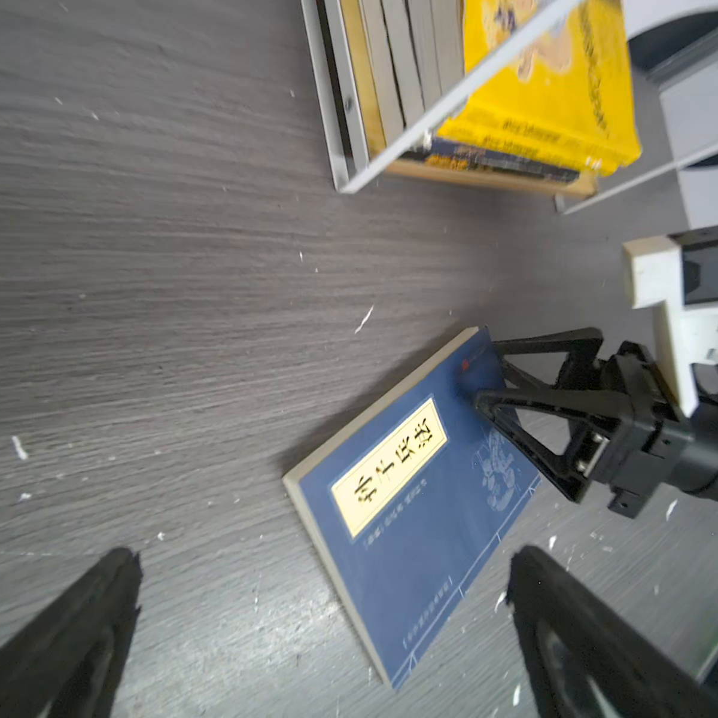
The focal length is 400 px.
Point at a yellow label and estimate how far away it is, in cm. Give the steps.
Location: (388, 467)
Endpoints: (373, 448), (407, 482)
Span in the image = sqrt((407 - 373)**2 + (482 - 448)**2) = 48 px
Real span ~ 3.0 cm
Depth = focal length * real span / span in the image = 400 * 3.0 / 48 = 25.0 cm
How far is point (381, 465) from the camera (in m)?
0.237
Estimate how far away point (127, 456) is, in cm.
17.9
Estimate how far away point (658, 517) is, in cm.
43.1
